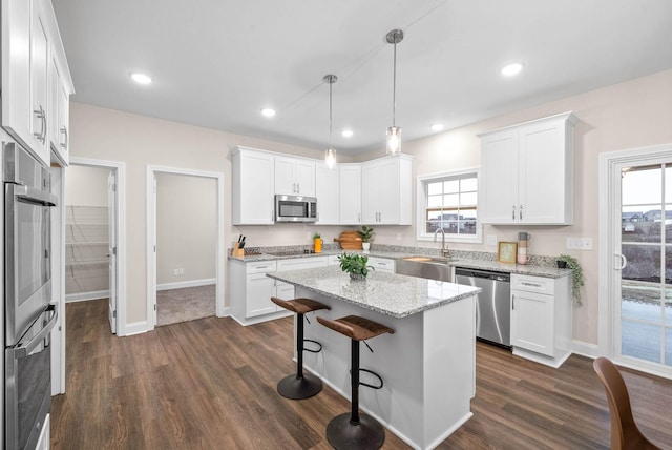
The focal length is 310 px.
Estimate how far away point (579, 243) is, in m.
3.254
